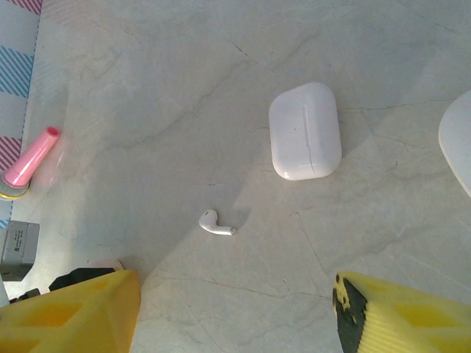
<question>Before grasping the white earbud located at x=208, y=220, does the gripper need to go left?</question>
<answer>yes</answer>
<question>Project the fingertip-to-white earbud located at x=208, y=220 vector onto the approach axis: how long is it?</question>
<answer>Only counting the approach direction, the white earbud located at x=208, y=220 is forward of the fingertip plane by 125 mm.</answer>
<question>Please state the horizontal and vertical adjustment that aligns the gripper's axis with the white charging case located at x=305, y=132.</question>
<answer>The gripper is lined up with the white charging case located at x=305, y=132 once it moves 42 mm right and 20 mm up.</answer>
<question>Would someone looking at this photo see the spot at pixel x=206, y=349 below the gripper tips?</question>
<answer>Yes.</answer>
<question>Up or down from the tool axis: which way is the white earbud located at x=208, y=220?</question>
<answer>For pointing at the white earbud located at x=208, y=220, the required vertical shift in gripper coordinates is down.</answer>
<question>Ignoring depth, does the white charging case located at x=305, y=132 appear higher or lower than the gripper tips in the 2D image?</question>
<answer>In the 2D image, the white charging case located at x=305, y=132 appears higher than the gripper tips.</answer>
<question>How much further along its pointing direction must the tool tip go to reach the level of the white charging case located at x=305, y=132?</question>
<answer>Measured along the approach axis, the fingertips are short of the white charging case located at x=305, y=132 by 100 mm.</answer>
